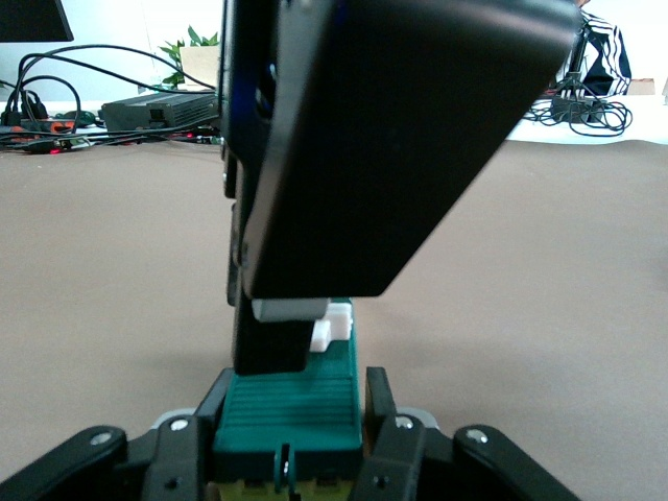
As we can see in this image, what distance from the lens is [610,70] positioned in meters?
1.568

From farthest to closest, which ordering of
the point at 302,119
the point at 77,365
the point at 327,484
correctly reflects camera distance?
the point at 77,365, the point at 327,484, the point at 302,119

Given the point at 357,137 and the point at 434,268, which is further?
the point at 434,268

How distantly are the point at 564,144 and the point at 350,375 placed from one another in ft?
1.880

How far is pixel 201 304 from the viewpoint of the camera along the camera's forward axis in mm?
232

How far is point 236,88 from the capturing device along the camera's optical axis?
88 mm

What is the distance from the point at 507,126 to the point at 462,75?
13 millimetres

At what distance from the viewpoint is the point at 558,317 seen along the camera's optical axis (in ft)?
0.701

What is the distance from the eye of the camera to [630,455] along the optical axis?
0.142 m

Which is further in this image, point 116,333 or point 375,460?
point 116,333

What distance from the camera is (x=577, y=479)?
0.441 ft

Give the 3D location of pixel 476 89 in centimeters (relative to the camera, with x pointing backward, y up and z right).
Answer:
(-6.1, 2.5, 2.1)

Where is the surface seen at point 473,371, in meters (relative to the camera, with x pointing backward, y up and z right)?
(-0.181, -0.052, 0.061)

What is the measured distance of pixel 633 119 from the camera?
789 millimetres

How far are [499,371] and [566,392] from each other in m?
0.027

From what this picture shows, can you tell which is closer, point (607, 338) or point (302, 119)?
point (302, 119)

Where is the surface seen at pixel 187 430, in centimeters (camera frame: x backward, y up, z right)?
(-11.3, -4.9, -4.2)

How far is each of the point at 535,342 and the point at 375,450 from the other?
0.132m

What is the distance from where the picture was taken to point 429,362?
0.186m

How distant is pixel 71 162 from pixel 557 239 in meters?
0.575

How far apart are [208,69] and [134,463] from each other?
114.4 centimetres

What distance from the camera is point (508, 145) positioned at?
56.8 centimetres

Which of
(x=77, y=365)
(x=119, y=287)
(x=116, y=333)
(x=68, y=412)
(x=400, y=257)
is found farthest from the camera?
(x=119, y=287)
